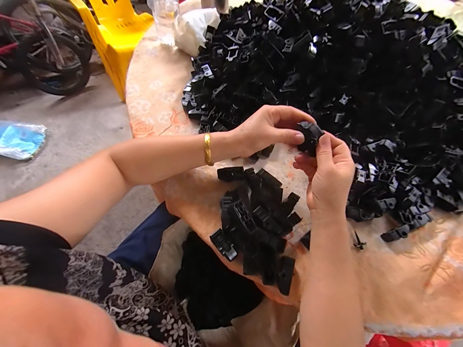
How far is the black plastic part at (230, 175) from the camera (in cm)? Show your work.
Endpoints: (217, 175), (244, 172)
Real size ≈ 5.0 cm
Size in pixels = √((244 − 217)² + (175 − 172)²) = 27 px
Focal length ≈ 210 px
Distance from the camera = focal length × real size / size in pixels = 210 × 5.0 / 27 = 38.9 cm
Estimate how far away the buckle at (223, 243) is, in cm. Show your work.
Endpoints: (214, 232), (234, 259)
Real size ≈ 5.1 cm
Size in pixels = √((234 − 214)² + (259 − 232)²) = 34 px
Distance from the camera = focal length × real size / size in pixels = 210 × 5.1 / 34 = 31.5 cm
